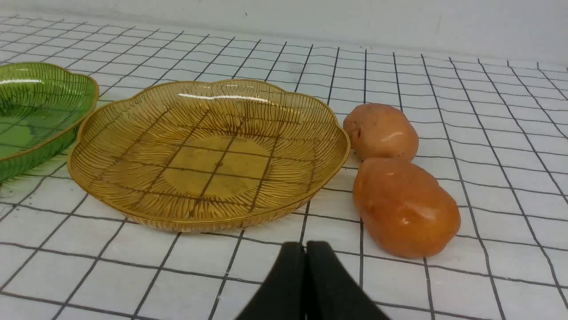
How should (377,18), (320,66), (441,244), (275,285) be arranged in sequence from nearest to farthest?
1. (275,285)
2. (441,244)
3. (320,66)
4. (377,18)

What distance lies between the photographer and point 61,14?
0.802 metres

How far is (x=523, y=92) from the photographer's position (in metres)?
0.593

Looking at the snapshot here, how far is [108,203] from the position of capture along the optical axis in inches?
11.72

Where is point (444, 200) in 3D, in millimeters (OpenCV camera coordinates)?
(111, 24, 294)

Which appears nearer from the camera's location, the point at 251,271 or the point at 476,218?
the point at 251,271

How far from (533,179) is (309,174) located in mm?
231

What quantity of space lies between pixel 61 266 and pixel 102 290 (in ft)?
0.139

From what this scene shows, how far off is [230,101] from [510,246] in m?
0.322

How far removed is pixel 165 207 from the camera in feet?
1.140

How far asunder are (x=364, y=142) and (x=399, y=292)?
14.7 cm

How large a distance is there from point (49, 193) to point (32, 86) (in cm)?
19.9

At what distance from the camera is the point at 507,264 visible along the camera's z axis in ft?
1.036

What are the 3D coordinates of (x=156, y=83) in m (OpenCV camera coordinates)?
(-0.188, -0.116, 0.559)

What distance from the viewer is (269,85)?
472mm

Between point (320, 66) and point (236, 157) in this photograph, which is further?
point (320, 66)

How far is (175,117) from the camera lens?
0.461 m

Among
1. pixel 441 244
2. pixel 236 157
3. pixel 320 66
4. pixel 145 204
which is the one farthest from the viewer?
pixel 320 66

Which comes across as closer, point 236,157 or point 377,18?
point 236,157

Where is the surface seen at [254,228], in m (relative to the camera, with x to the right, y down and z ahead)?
(-0.032, 0.051, 0.335)

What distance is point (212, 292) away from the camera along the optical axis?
281 millimetres

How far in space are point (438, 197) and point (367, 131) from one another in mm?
108

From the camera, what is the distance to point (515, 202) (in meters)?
0.381
